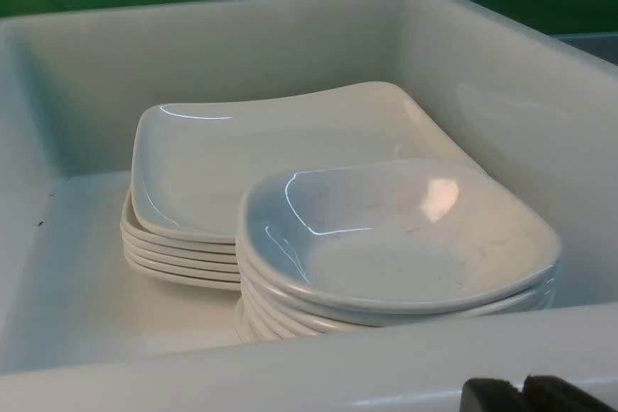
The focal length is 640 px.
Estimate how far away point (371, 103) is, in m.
0.549
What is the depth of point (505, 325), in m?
0.167
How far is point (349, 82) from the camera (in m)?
0.601
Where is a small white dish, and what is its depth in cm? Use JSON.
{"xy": [404, 238], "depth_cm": 29.4}
